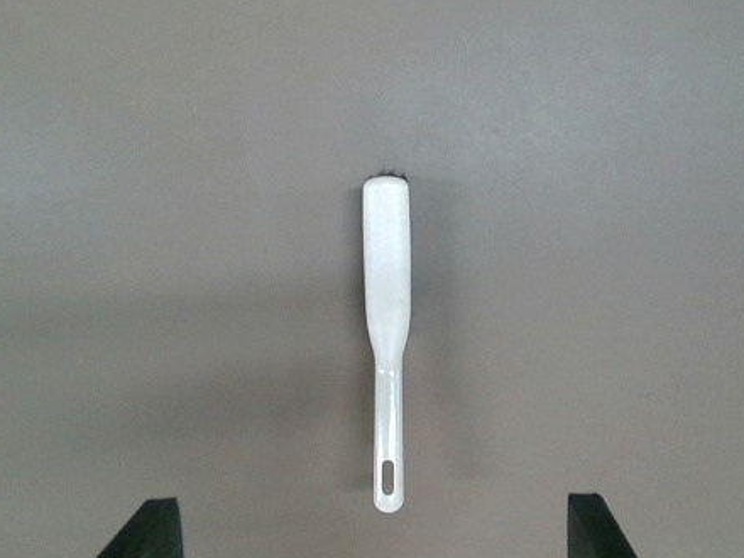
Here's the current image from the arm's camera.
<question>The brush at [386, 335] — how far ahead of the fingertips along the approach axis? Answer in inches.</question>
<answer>15.2 inches</answer>
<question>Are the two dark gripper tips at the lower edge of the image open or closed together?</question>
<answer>Open, spread apart</answer>
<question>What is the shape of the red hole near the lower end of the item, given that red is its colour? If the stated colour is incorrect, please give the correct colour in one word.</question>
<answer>Grey</answer>
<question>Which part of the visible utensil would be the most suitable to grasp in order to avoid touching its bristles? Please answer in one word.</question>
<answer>Handle</answer>
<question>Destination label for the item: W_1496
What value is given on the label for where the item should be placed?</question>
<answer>W_1496</answer>
